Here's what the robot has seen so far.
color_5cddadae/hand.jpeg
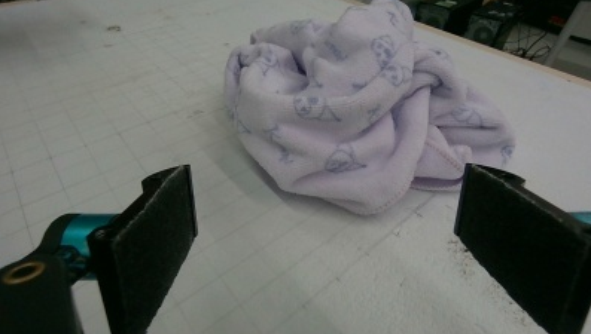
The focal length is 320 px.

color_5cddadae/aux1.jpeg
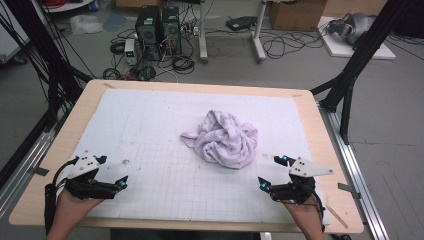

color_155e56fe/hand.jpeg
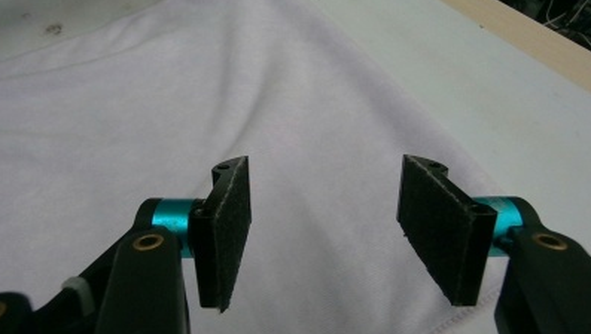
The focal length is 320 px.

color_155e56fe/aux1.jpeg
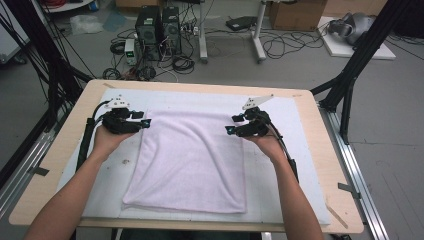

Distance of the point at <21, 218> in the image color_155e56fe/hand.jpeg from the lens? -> Seen from the camera, the point at <21, 218> in the image color_155e56fe/hand.jpeg lies at a depth of 0.194 m.
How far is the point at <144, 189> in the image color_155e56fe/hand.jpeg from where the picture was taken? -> Measured from the camera, the point at <144, 189> in the image color_155e56fe/hand.jpeg is 0.200 m away.
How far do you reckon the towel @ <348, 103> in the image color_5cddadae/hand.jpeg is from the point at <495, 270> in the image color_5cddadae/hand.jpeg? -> The segment joining the towel @ <348, 103> in the image color_5cddadae/hand.jpeg and the point at <495, 270> in the image color_5cddadae/hand.jpeg has a length of 0.114 m.
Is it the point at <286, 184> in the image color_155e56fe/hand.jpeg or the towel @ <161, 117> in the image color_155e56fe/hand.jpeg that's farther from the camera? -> For the point at <286, 184> in the image color_155e56fe/hand.jpeg versus the towel @ <161, 117> in the image color_155e56fe/hand.jpeg, the deeper object is the towel @ <161, 117> in the image color_155e56fe/hand.jpeg.
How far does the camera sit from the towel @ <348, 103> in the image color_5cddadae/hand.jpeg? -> From where the picture was taken, the towel @ <348, 103> in the image color_5cddadae/hand.jpeg is about 0.177 m away.
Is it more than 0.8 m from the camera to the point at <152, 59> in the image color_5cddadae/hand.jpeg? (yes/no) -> No.
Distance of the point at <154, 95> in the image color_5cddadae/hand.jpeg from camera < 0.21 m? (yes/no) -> No.
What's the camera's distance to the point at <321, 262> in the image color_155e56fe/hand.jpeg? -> The point at <321, 262> in the image color_155e56fe/hand.jpeg lies at roughly 0.167 m from the camera.
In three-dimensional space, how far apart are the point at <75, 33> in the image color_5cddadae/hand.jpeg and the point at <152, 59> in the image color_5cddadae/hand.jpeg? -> The point at <152, 59> in the image color_5cddadae/hand.jpeg lies at a distance from the point at <75, 33> in the image color_5cddadae/hand.jpeg of about 0.137 m.
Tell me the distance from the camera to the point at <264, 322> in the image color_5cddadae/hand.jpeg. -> The point at <264, 322> in the image color_5cddadae/hand.jpeg is at a depth of 0.151 m.
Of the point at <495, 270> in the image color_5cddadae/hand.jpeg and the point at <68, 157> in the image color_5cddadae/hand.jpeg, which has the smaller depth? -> From the camera's viewpoint, the closer of the point at <495, 270> in the image color_5cddadae/hand.jpeg and the point at <68, 157> in the image color_5cddadae/hand.jpeg is the point at <495, 270> in the image color_5cddadae/hand.jpeg.
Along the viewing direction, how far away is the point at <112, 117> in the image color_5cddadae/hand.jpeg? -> The distance from the camera to the point at <112, 117> in the image color_5cddadae/hand.jpeg is 0.268 m.
